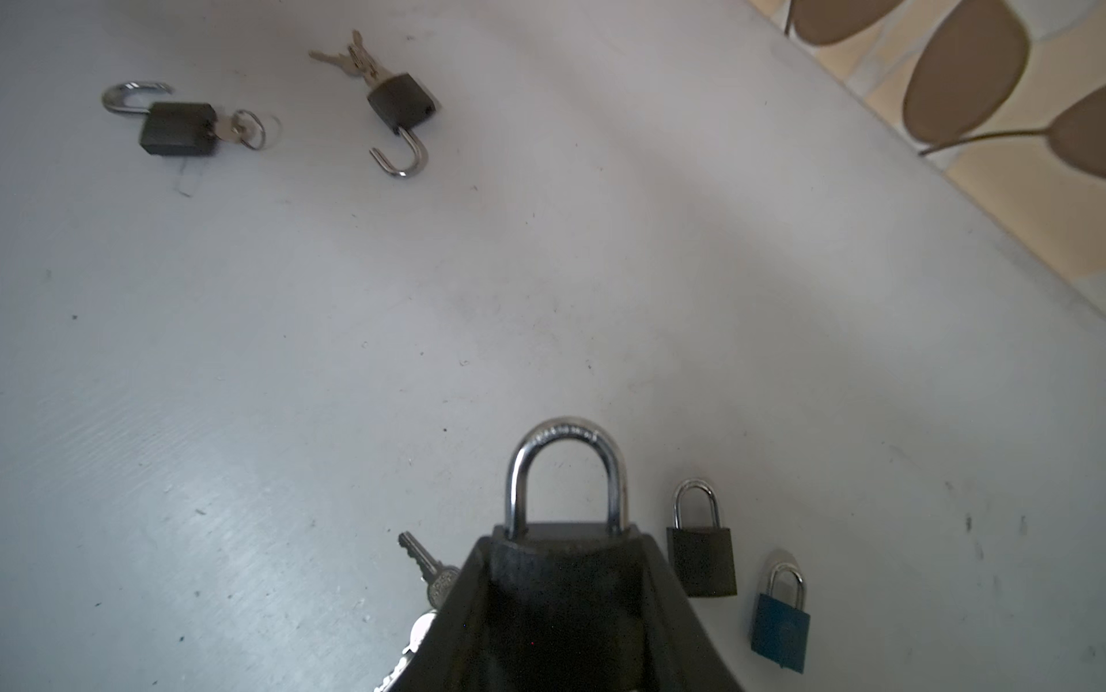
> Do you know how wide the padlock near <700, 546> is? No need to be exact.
32 millimeters.
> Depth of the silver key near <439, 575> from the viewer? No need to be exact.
182 millimeters.
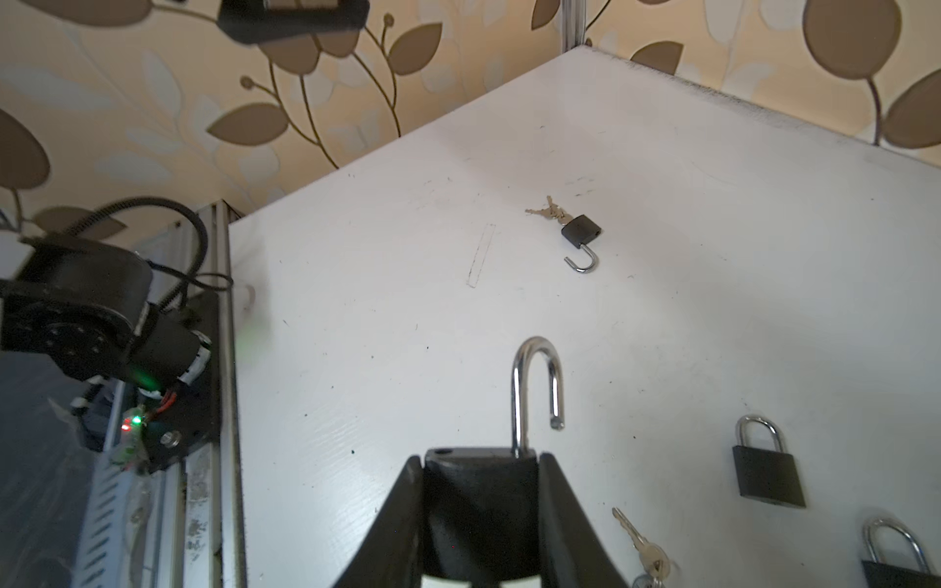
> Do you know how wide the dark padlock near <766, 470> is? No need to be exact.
37 millimeters.
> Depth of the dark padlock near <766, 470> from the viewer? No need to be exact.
212 millimeters.
